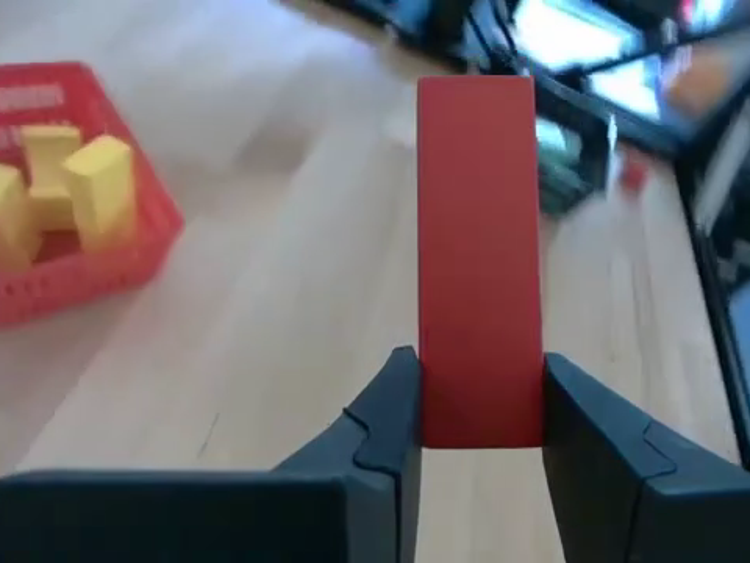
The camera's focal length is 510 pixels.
Input: What's the depth to the red bin?
Output: The red bin sits about 27.6 centimeters away.
Input: From where this photo was taken, how far away is the long red block?
Output: Approximately 9.8 centimeters.
Input: Would the long red block make it through a 4.3 centimeters-wide passage? Yes or no?
Output: Yes
Input: How long is the long red block from one end to the other?
Output: I'd guess 7.3 centimeters.
